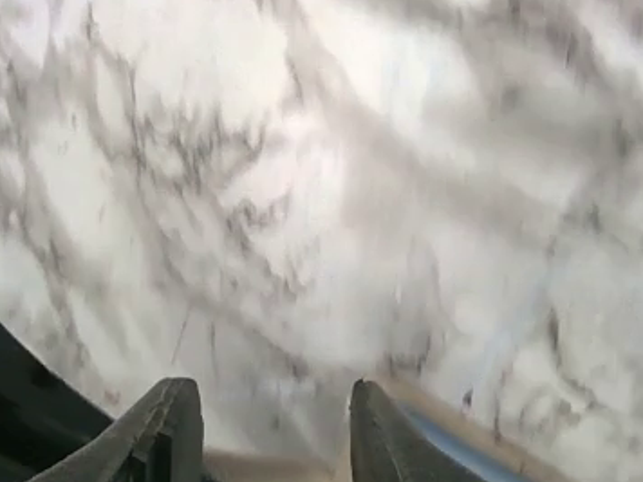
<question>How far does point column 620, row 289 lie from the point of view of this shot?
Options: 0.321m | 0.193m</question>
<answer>0.193m</answer>
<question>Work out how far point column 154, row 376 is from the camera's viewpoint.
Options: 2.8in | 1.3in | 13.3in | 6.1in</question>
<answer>13.3in</answer>
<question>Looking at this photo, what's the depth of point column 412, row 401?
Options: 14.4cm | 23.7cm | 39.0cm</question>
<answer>23.7cm</answer>
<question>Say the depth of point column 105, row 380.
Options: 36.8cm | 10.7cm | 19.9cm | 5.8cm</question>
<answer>36.8cm</answer>
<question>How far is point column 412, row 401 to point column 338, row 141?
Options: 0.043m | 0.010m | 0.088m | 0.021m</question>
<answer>0.088m</answer>
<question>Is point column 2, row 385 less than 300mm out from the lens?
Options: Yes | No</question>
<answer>Yes</answer>
